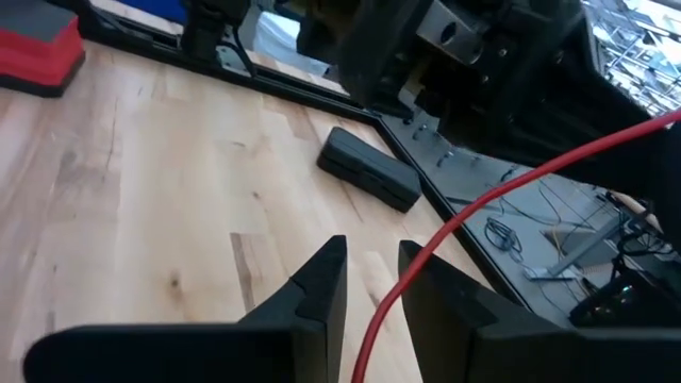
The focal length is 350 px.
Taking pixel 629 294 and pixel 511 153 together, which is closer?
pixel 511 153

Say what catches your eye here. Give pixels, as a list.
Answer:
- red cord (462, 216)

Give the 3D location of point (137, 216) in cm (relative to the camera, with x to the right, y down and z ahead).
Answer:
(-17.2, 1.9, 28.9)

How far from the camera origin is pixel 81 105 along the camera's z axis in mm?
355

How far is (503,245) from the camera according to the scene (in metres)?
2.48

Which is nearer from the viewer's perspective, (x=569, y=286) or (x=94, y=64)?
(x=94, y=64)

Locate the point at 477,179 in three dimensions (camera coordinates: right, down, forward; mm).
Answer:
(1307, -139, 3331)

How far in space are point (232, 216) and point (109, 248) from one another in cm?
11.0

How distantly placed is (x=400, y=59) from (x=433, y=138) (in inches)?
142.68

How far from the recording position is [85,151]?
1.024 ft

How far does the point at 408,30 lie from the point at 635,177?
9.9cm

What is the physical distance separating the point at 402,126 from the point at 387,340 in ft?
10.72

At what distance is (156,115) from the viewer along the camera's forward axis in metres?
0.40

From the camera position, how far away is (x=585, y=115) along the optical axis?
0.411ft

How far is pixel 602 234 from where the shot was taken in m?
2.25

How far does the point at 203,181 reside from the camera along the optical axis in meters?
0.36

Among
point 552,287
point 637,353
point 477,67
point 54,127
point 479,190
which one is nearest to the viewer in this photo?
point 637,353

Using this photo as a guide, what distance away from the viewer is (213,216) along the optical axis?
1.082 feet
